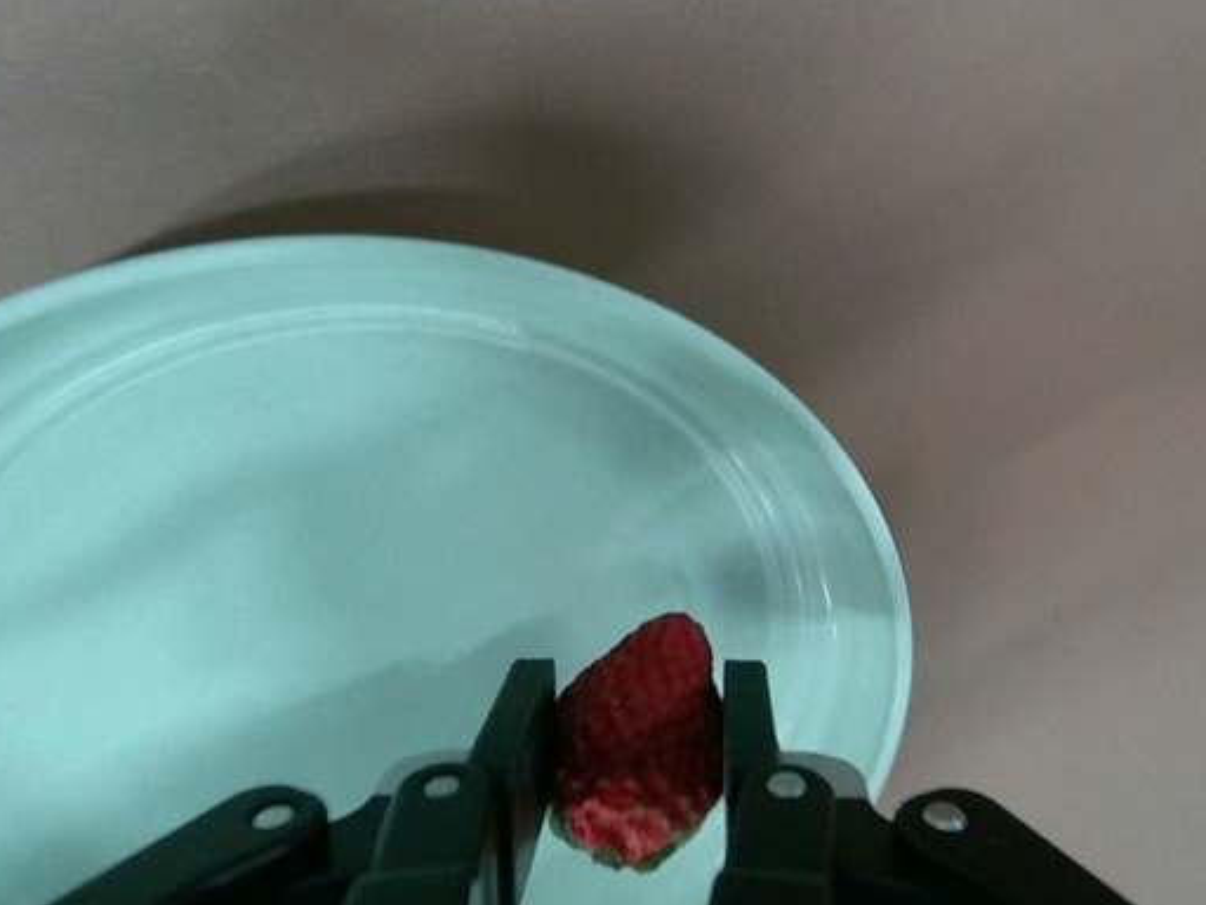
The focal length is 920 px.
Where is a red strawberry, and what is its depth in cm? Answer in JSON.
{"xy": [641, 717], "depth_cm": 14.1}
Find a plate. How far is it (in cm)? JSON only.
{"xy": [269, 493], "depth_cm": 15.6}
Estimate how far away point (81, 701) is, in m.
0.161
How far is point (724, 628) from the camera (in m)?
0.185
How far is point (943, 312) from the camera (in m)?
0.180
